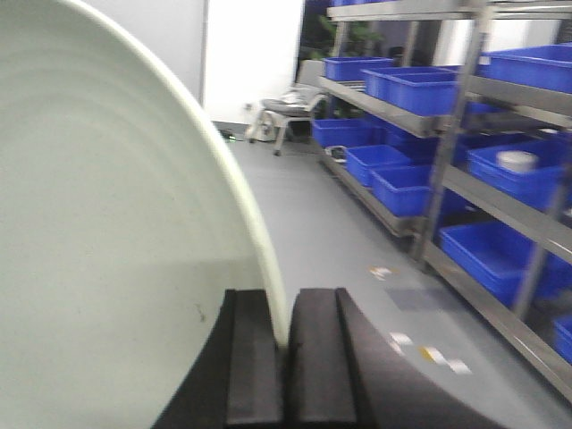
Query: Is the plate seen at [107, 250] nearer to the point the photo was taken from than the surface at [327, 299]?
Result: no
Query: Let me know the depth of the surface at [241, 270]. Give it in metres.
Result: Somewhere near 0.123 m.
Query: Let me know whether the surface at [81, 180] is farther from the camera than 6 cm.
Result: yes
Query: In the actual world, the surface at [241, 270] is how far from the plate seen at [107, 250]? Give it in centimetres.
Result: The distance is about 5.1 cm.
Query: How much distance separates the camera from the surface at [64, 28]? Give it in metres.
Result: 0.126 m.
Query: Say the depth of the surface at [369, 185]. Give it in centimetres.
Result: Its depth is about 282.8 cm.
